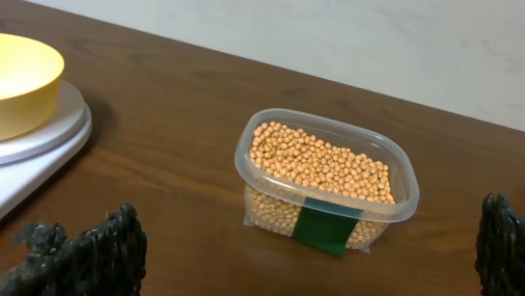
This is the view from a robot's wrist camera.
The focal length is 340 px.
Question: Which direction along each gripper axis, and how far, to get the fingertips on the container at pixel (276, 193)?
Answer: Left: 2.1 cm, down: 8.4 cm, forward: 13.4 cm

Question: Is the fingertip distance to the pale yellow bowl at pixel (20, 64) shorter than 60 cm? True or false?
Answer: True

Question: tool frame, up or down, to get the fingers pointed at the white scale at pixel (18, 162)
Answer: Down

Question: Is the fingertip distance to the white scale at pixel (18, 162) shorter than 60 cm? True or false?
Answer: True

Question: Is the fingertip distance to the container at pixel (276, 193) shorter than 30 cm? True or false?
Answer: True

